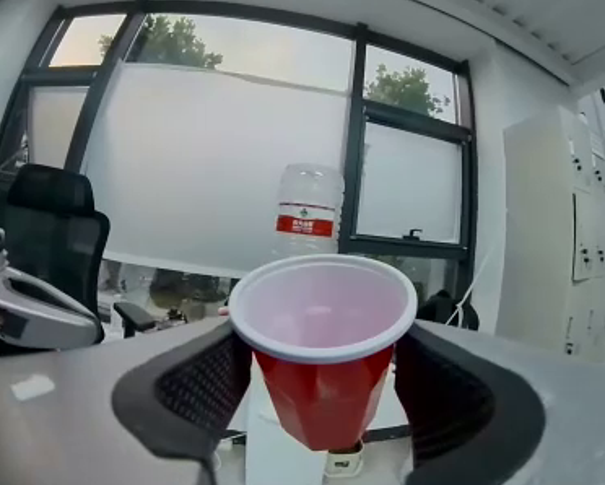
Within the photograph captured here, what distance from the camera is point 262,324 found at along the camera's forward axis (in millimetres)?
92

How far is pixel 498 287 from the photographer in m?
1.123

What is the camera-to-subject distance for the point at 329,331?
0.338 ft

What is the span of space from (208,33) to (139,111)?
2.153 ft

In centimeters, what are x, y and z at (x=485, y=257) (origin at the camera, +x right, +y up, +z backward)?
(103.6, -11.8, -120.2)

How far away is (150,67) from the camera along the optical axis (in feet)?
3.822

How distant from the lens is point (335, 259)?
0.105m

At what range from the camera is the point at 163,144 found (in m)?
1.218

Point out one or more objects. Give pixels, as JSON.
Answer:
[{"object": "white water dispenser", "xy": [277, 456]}, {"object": "cup", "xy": [322, 365]}]

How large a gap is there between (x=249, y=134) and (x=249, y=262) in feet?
2.287

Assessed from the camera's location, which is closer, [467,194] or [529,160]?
[529,160]

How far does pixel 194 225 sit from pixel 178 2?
1521mm

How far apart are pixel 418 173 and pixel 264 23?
1.380 m

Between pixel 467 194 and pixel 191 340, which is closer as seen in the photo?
pixel 191 340

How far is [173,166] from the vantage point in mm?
1235

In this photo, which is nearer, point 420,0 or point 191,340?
point 191,340

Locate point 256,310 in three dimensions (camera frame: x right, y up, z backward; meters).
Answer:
(-0.018, -0.026, -0.093)

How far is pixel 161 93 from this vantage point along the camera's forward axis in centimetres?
118.9
